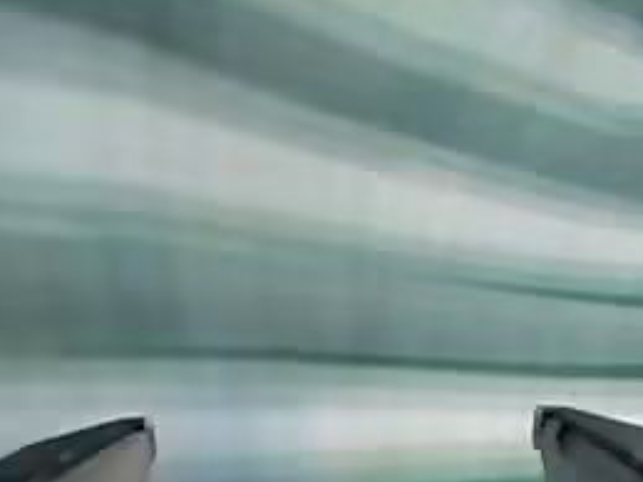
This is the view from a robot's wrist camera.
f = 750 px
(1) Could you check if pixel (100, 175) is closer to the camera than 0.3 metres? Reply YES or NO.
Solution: YES.
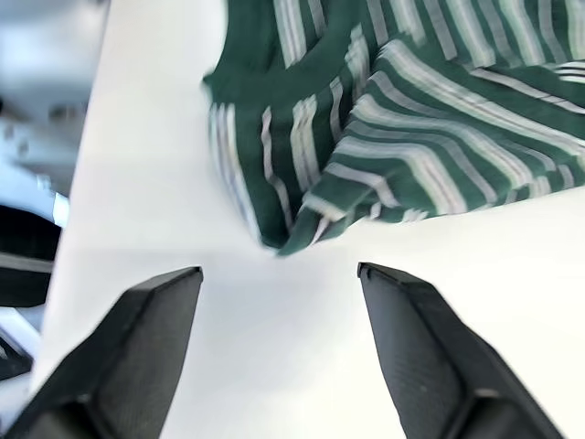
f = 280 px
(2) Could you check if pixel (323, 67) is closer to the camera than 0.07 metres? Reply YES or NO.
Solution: NO.
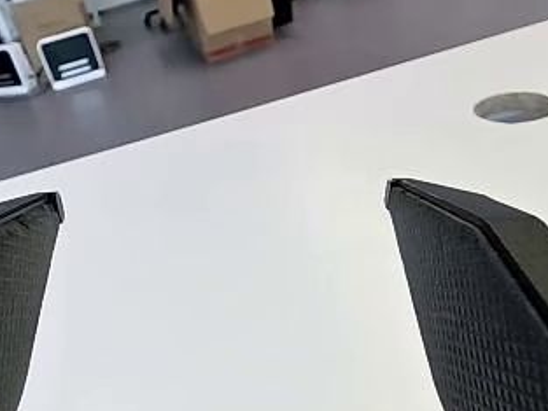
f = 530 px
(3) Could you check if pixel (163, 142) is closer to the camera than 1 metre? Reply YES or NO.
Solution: YES.
